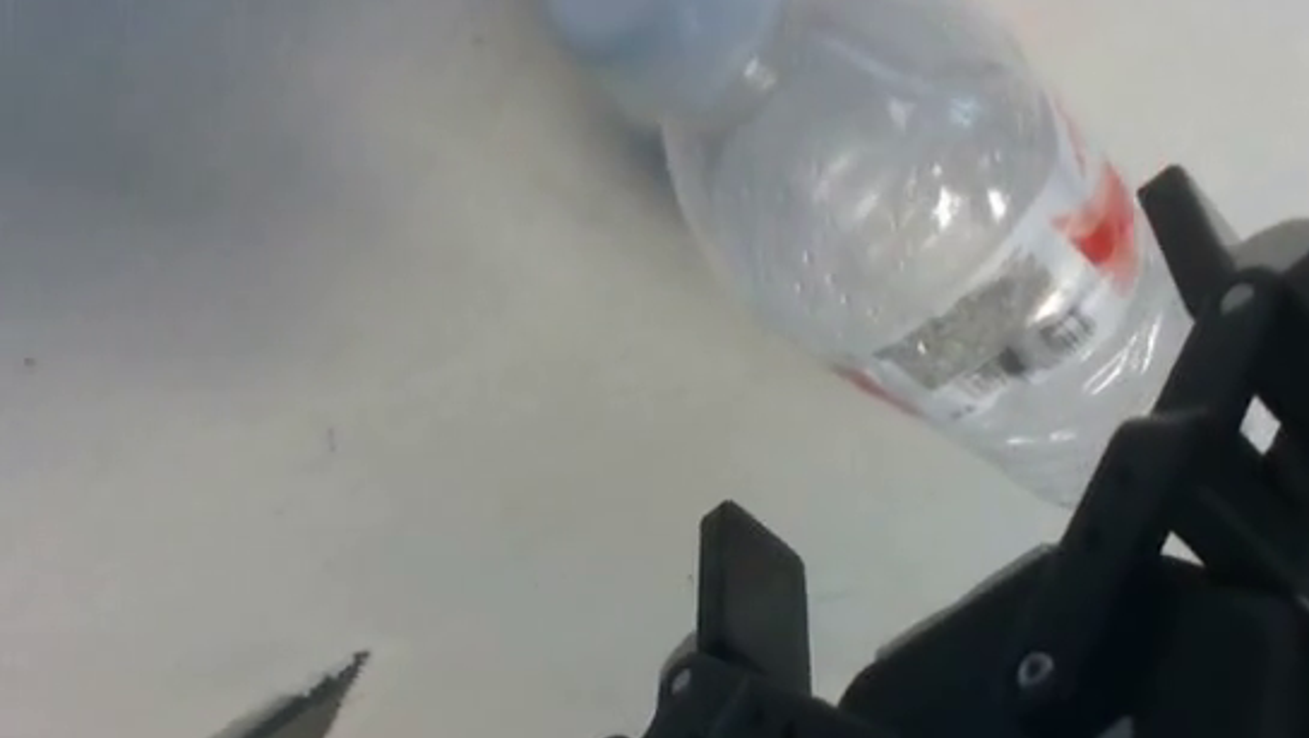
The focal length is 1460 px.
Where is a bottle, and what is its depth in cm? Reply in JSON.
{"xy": [899, 183], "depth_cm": 23.2}
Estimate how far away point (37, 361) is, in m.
0.273
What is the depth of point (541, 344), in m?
0.325
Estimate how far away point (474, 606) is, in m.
0.421
